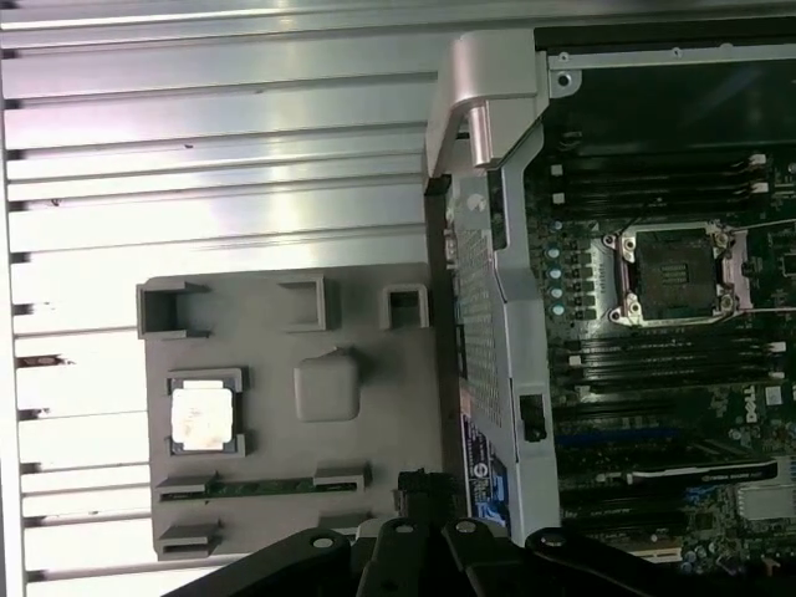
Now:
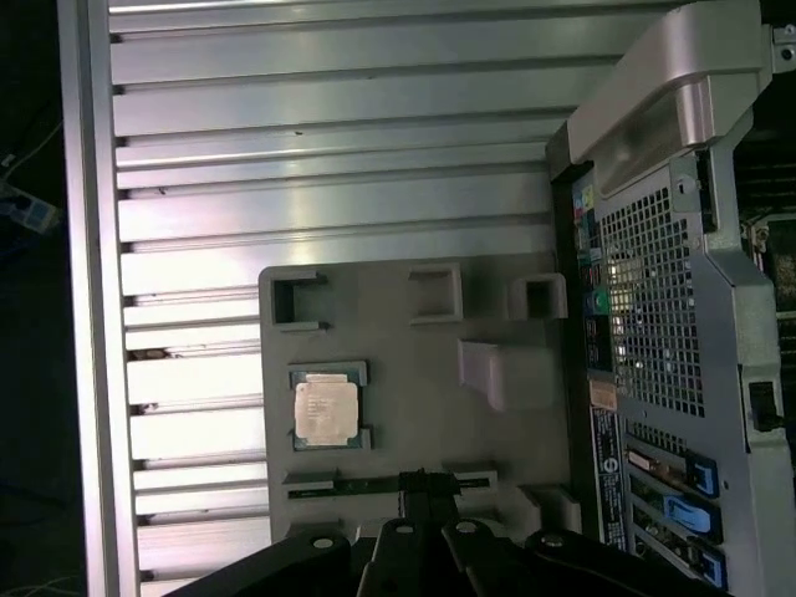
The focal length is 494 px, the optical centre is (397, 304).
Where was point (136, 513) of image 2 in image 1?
[23, 515]
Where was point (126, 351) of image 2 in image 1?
[16, 358]
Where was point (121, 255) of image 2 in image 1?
[11, 265]
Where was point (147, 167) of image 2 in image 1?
[39, 180]
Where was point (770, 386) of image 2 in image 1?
[540, 398]
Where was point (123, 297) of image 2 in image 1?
[14, 306]
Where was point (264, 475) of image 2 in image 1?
[148, 479]
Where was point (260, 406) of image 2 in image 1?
[146, 411]
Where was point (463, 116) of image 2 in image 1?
[346, 129]
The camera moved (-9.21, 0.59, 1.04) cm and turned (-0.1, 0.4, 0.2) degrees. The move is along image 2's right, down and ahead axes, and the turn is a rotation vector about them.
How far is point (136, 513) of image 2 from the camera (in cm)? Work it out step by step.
Match in image 1: (23, 515)
Lens distortion: small
Corrected for the turn = (23, 515) rotated by (0.1, -0.4, -0.2) degrees = (19, 516)
Shift in x = 19 - 136 = -117 px
Pixels from centre = 19 - 397 = -378 px
Depth = (focal length · move right - pixels from centre · move ahead) / shift = (494 · (-9.21) - (-378) · 1.04) / (-117) = (-4549.74 - (-393.12)) / (-117) = -4156.62 / (-117) = 35.5 cm
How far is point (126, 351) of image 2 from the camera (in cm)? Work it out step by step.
Match in image 1: (16, 358)
Lens distortion: small
Corrected for the turn = (16, 358) rotated by (0.1, -0.4, -0.2) degrees = (11, 359)
Shift in x = 11 - 126 = -115 px
Pixels from centre = 11 - 397 = -386 px
Depth = (focal length · move right - pixels from centre · move ahead) / shift = (494 · (-9.21) - (-386) · 1.04) / (-115) = (-4549.74 - (-401.44)) / (-115) = -4148.3 / (-115) = 36.1 cm
